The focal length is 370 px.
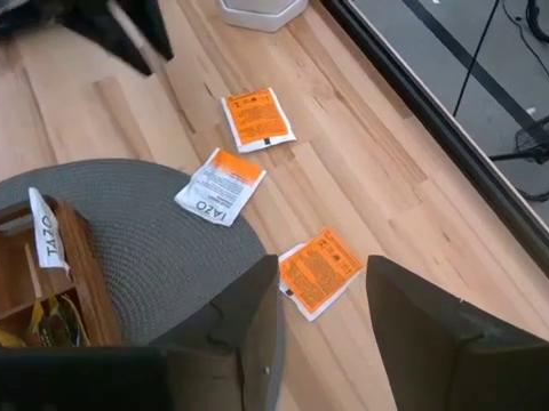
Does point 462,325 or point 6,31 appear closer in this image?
point 462,325

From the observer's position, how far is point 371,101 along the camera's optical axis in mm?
444

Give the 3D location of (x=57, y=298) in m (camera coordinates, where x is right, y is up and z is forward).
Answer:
(-0.168, -0.073, 0.293)

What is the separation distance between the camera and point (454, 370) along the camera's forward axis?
0.197 ft

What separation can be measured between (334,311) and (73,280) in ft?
0.741

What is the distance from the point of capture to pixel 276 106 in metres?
0.435

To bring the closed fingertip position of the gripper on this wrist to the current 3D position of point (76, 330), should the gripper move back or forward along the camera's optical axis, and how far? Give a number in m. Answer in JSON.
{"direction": "forward", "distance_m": 0.170}

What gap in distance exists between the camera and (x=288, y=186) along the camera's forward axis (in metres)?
0.396

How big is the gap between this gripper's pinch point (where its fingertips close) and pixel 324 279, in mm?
249

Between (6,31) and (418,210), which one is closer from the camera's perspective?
(418,210)

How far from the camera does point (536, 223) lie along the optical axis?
36.0 cm

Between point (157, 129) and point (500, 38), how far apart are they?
5.987 ft

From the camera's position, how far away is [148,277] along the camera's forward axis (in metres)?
0.356

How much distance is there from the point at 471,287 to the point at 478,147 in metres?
0.156

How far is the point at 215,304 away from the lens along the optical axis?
0.237 feet

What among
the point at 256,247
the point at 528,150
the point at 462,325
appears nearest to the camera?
the point at 462,325

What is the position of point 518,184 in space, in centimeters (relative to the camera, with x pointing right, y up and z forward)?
(92.3, 8.0, 134.6)

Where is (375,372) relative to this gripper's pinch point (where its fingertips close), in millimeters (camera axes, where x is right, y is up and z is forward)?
(74, -128, 211)

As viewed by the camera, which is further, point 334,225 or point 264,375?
point 334,225

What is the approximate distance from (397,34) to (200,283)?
167.6 centimetres

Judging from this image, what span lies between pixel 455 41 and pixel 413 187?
1588 millimetres

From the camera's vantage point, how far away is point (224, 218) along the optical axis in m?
0.375

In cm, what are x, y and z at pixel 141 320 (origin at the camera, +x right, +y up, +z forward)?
(-12.0, -10.4, 33.9)

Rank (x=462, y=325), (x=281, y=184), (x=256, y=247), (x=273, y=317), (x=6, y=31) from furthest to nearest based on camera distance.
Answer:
(x=6, y=31)
(x=281, y=184)
(x=256, y=247)
(x=273, y=317)
(x=462, y=325)

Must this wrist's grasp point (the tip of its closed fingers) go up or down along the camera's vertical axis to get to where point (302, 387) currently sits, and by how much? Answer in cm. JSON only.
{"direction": "down", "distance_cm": 13.8}

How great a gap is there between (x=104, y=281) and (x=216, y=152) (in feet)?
0.565

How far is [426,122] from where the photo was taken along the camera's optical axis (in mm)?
424
